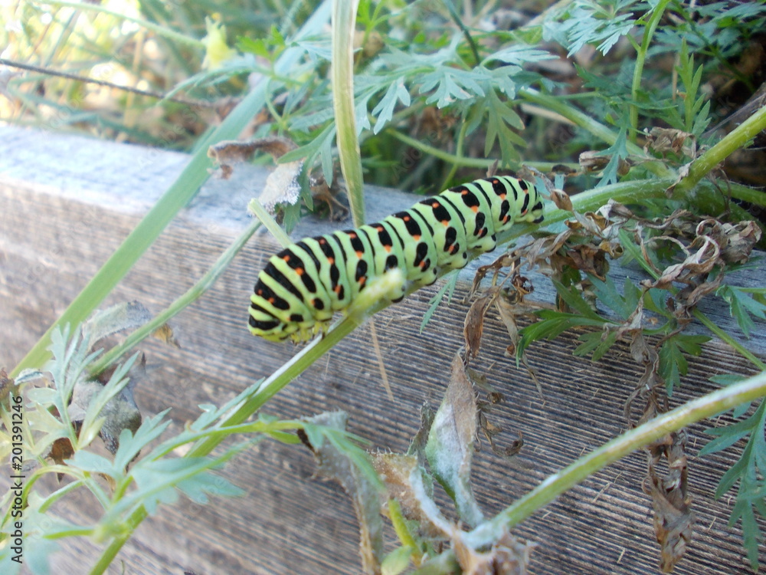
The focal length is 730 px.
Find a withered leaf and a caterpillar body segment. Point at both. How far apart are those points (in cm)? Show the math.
Withered leaf: pixel (456, 443), depth ≈ 8.5 cm
Caterpillar body segment: pixel (385, 249), depth ≈ 9.5 cm
Offset across the image ≈ 2.4 cm
Depth offset = 9.5 - 8.5 = 1.0 cm
Distance = √(offset across the image² + depth offset²) = √(2.4² + 1.0²) = 2.6 cm
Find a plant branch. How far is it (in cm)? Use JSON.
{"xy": [177, 303], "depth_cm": 11.2}
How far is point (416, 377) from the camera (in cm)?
11.0
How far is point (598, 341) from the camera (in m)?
0.094
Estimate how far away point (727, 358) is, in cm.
9.3
